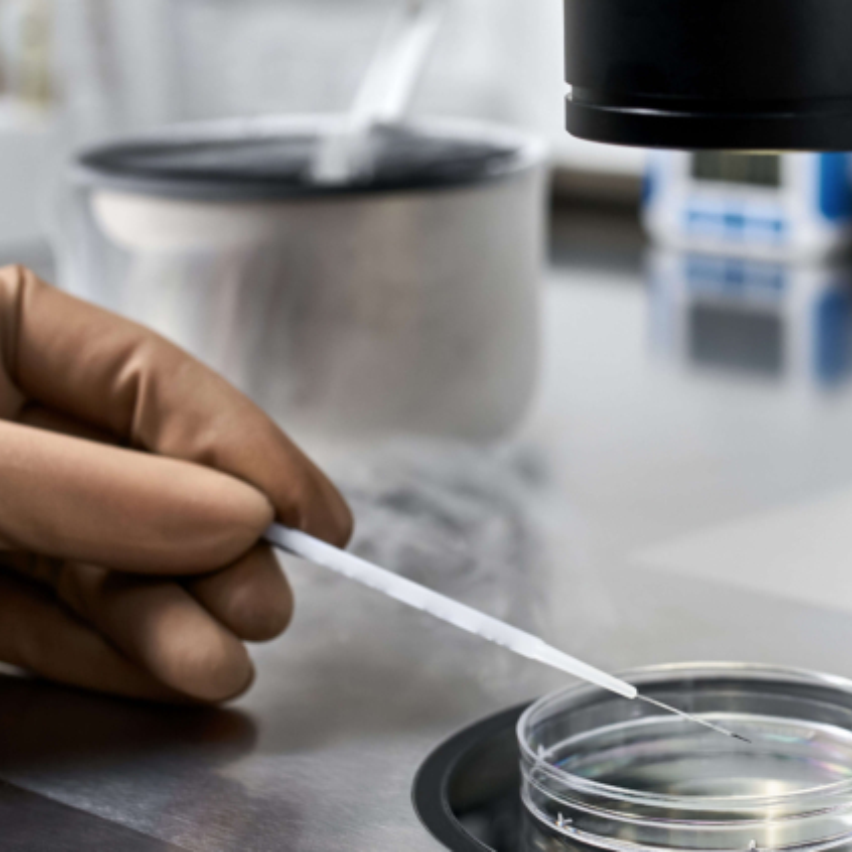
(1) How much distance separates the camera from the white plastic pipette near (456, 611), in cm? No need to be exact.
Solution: Depth: 54 cm.
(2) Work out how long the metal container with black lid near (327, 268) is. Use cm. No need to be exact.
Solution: Around 11 cm long.
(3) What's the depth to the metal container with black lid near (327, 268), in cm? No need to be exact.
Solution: 69 cm or so.
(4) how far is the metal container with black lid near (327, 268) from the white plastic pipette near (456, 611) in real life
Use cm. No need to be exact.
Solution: Somewhere around 17 cm.
